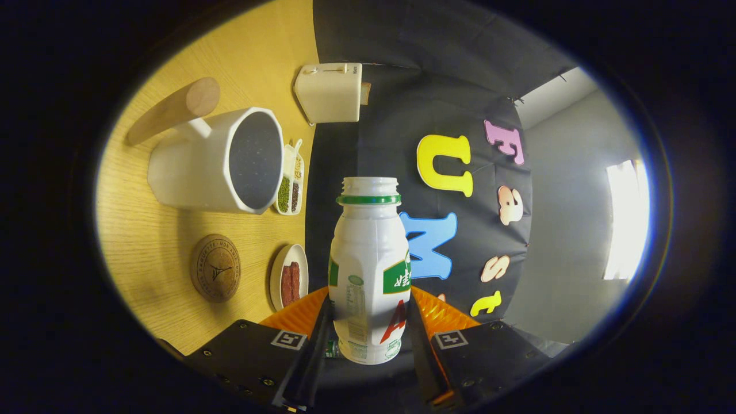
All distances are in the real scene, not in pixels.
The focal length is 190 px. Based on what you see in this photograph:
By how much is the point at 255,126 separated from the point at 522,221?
3.945ft

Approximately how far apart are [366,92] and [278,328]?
58.3 centimetres

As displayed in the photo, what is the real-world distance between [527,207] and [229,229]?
1280 millimetres

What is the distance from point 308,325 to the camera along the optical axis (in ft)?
0.270

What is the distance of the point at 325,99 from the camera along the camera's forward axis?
37.4 cm

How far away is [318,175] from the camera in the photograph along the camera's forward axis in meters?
0.701

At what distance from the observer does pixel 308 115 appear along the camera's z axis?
0.443 meters

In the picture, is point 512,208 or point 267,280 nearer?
point 267,280

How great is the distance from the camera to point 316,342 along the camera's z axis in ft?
0.225

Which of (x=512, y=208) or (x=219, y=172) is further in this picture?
(x=512, y=208)

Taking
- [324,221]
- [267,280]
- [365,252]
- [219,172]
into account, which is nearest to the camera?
[219,172]

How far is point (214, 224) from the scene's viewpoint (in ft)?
0.468

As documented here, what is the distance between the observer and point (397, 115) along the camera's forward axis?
75.4 cm

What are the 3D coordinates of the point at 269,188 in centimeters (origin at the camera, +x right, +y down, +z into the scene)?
(-6.9, -2.0, 11.2)

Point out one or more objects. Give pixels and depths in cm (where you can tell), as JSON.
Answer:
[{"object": "wooden table", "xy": [144, 242]}, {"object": "cup", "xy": [213, 161]}, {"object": "uncapped bottle", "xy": [368, 259], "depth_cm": 9.7}, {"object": "grey wall", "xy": [563, 230]}]

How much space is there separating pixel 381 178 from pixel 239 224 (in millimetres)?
203

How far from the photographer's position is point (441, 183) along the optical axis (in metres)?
0.765

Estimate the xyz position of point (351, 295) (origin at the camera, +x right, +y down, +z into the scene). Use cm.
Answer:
(-1.2, 5.4, 10.1)
